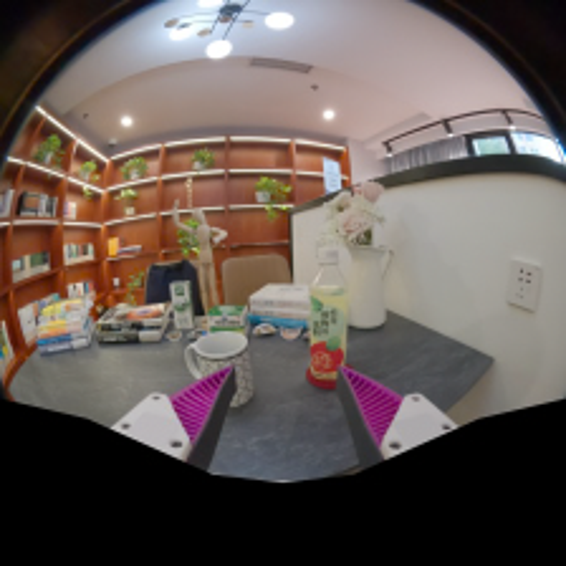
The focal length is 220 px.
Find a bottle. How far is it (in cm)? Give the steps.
Pixel: (329, 294)
Edge pixels: (312, 317), (347, 319)
Size in pixels = √((347 - 312)² + (319 - 317)²) = 35 px
Actual size ≈ 5.1 cm
Depth = focal length × actual size / size in pixels = 220 × 5.1 / 35 = 32.1 cm
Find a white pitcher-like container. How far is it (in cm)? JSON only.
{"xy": [367, 269], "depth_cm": 50.2}
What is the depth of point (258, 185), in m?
2.22
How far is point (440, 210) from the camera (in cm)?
39.9
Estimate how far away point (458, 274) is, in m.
0.38
